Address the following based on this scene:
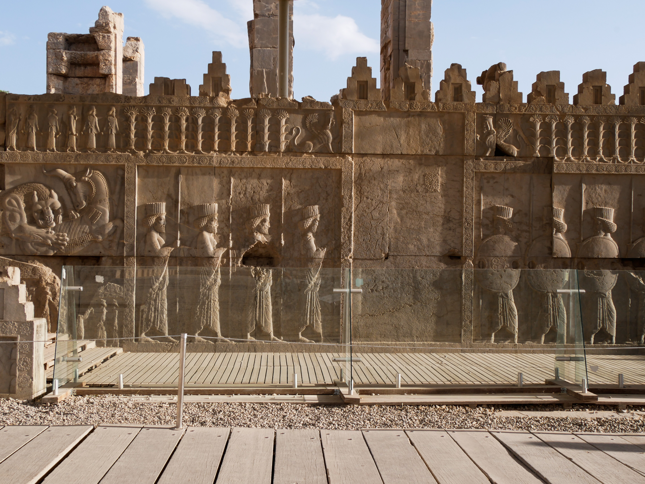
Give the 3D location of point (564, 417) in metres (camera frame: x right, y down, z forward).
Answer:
(2.29, 1.66, 5.11)

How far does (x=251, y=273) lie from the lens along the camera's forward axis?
6.14 meters

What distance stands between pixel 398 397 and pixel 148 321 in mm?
2754

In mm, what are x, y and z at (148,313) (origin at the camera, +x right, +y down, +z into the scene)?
(-1872, 773, 5824)

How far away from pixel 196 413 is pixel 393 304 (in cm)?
241

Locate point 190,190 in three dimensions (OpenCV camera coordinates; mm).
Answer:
(-2054, -794, 8430)

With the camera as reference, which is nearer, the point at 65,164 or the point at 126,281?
the point at 126,281

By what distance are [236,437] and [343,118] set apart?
20.5 ft

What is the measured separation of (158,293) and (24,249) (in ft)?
12.0

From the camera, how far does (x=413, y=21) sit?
12375 millimetres

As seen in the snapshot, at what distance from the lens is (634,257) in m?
8.72

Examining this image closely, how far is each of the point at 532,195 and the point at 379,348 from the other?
419cm

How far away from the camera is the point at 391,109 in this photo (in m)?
8.65

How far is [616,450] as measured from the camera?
3111 millimetres

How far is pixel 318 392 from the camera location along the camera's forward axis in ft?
18.5

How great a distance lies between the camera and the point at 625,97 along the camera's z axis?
8.94 metres

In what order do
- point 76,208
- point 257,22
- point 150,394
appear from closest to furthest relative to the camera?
point 150,394 < point 76,208 < point 257,22

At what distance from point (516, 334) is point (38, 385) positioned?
5.13 m

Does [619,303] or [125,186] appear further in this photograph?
[125,186]

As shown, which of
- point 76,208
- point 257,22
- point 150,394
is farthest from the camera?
point 257,22

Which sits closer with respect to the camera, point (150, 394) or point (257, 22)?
point (150, 394)

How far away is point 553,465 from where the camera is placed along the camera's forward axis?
9.56 feet

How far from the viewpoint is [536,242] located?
867cm
